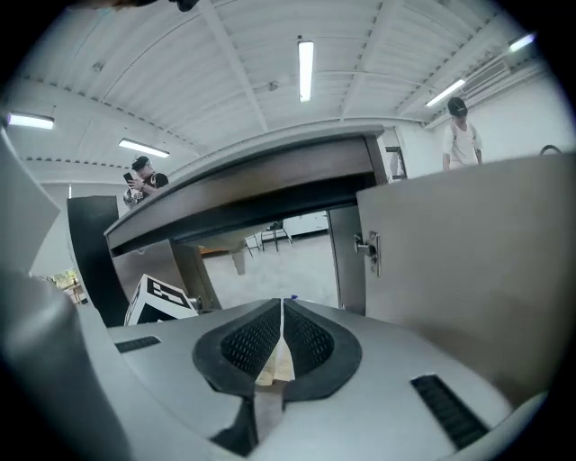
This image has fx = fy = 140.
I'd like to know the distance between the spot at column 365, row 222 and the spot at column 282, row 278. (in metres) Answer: 1.428 m
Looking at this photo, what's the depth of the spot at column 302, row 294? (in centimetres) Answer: 111.6 cm
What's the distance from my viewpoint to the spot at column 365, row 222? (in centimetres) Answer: 18.2 cm
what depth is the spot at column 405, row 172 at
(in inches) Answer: 121.5 in
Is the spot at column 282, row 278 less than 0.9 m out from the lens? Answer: No
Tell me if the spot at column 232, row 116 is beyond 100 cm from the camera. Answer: Yes
